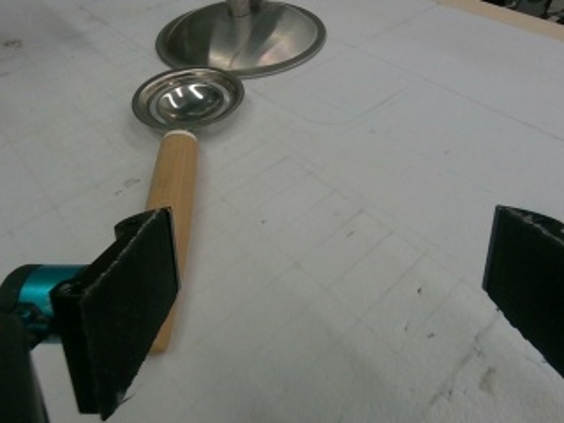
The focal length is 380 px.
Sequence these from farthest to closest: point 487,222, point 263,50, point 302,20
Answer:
1. point 302,20
2. point 263,50
3. point 487,222

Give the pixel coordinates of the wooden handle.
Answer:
(171, 207)

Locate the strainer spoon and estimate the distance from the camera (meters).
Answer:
(180, 133), 0.218 meters

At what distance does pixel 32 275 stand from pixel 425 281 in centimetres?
14.8

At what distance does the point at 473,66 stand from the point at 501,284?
10.01 inches

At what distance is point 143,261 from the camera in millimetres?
79

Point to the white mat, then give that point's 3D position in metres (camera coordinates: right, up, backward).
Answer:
(411, 159), at (0.076, 0.030, -0.222)

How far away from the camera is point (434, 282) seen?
16.8 cm

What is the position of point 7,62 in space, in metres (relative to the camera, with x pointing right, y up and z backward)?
(-0.228, 0.124, -0.321)

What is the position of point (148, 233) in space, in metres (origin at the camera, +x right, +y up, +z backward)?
(-0.028, -0.005, -0.081)

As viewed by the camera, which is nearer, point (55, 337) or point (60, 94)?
point (55, 337)

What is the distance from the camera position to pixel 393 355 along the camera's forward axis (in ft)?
0.486

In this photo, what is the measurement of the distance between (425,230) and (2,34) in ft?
1.340

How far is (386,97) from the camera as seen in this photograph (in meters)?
0.265

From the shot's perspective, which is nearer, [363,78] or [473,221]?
[473,221]

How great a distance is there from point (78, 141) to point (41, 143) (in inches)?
0.95

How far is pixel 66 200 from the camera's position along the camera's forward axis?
0.213 m

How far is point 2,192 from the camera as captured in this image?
0.717 feet

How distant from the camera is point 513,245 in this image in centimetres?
8.5

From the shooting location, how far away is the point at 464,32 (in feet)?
1.070
